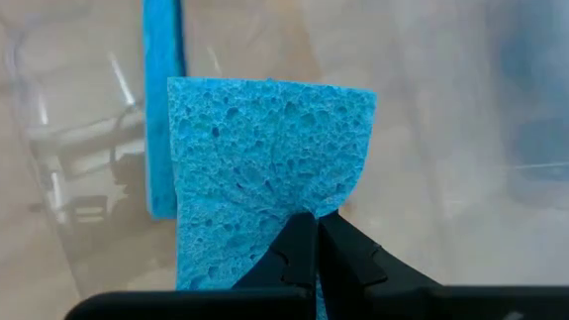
Q1. Gripper needs to go left or right to reach the sponge located at column 263, row 174? Use a full sentence.
A1. With the gripper as reference, the sponge located at column 263, row 174 sits to the left.

Q2. The sponge located at column 263, row 174 - up or down from the tool axis in the wrist image? Use a full sentence.
A2. In the wrist camera image, pointing straight at the sponge located at column 263, row 174 requires the gripper to move up.

Q3. distance camera the sponge located at column 263, row 174
Use a full sentence.
A3. The estimated depth of the sponge located at column 263, row 174 from the camera is 10 centimetres.

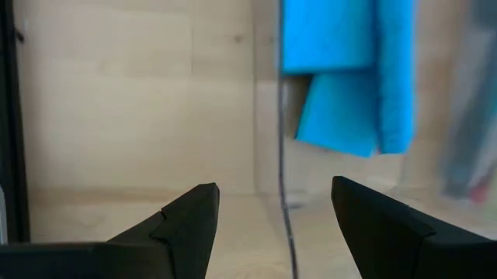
Q4. Gripper needs to go left or right to reach the sponges located at column 350, row 70? Use a full sentence.
A4. With the gripper as reference, the sponges located at column 350, row 70 sit to the right.

Q5. The sponges located at column 350, row 70 - up or down from the tool axis in the wrist image? Use a full sentence.
A5. In the wrist camera image, pointing straight at the sponges located at column 350, row 70 requires the gripper to move up.

Q6. distance camera the sponges located at column 350, row 70
Use a full sentence.
A6. The estimated depth of the sponges located at column 350, row 70 from the camera is 16 centimetres.

